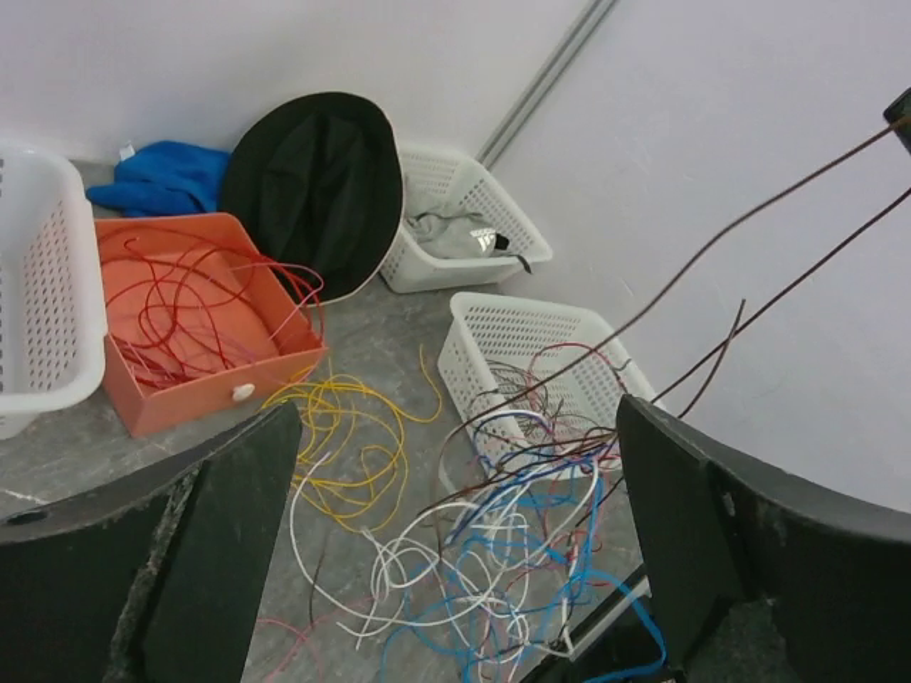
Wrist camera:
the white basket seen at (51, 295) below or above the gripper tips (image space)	Above.
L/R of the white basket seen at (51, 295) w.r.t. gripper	Left.
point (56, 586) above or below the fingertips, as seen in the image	Below.
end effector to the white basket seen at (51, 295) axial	22.5 cm.
